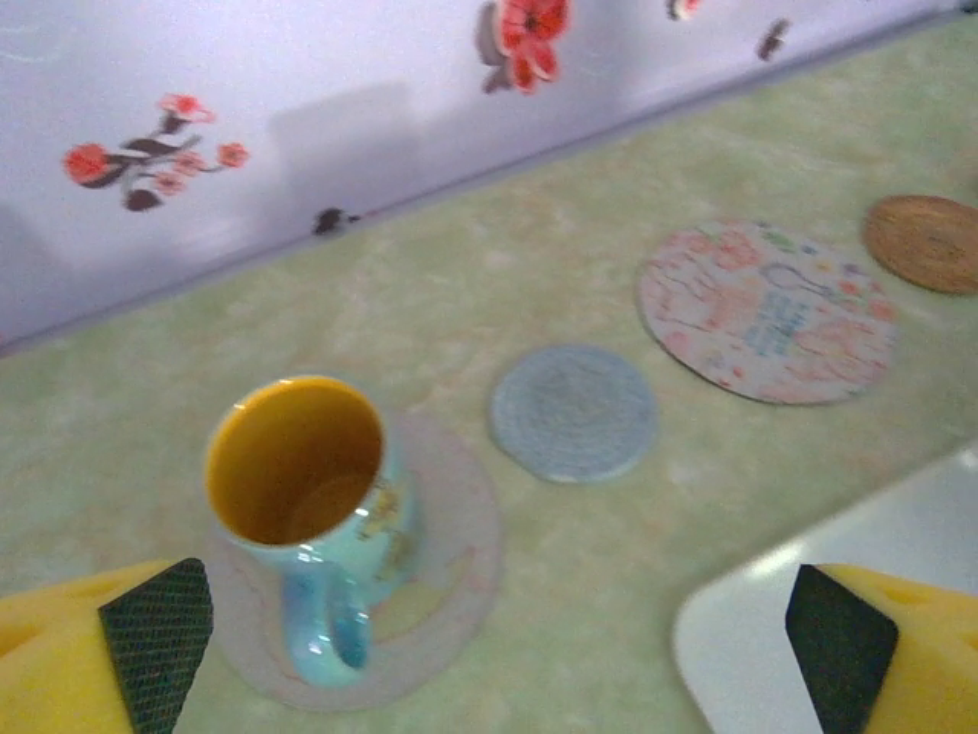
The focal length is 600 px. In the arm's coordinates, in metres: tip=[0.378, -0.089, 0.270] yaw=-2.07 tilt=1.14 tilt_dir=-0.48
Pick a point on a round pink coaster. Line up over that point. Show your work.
Round pink coaster: pixel (761, 309)
Going straight down, the gripper lands at: (523, 722)
Gap right in the picture ≈ 0.181 m
Gap up in the picture ≈ 0.265 m
Picture right, in the arm's axes = (cos(yaw), sin(yaw)) = (cos(-2.07), sin(-2.07)) = (-0.479, -0.878)
Picture up, in the arm's axes = (-sin(yaw), cos(yaw)) = (0.878, -0.479)
Move = gap right × picture right + gap up × picture up = 0.181 × (-0.479, -0.878) + 0.265 × (0.878, -0.479) = (0.146, -0.286) m
New position = tip + move = (0.378, -0.089) + (0.146, -0.286) = (0.524, -0.375) m
Length of the move = √(0.146² + (-0.286)²) = 0.321 m
Lined up already (within 0.02 m)? 0.321 ≥ 0.02, so no
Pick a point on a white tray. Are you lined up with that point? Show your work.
White tray: pixel (911, 531)
Going straight down, the gripper lands at: (523, 722)
Gap right in the picture ≈ 0.227 m
Gap up in the picture ≈ 0.096 m
Picture right, in the arm's axes = (cos(yaw), sin(yaw)) = (cos(-2.07), sin(-2.07)) = (-0.479, -0.878)
Picture up, in the arm's axes = (-sin(yaw), cos(yaw)) = (0.878, -0.479)
Move = gap right × picture right + gap up × picture up = 0.227 × (-0.479, -0.878) + 0.096 × (0.878, -0.479) = (-0.024, -0.245) m
New position = tip + move = (0.378, -0.089) + (-0.024, -0.245) = (0.354, -0.334) m
Length of the move = √((-0.024)² + (-0.245)²) = 0.246 m
Lined up (within 0.02 m)? 0.246 ≥ 0.02, so no
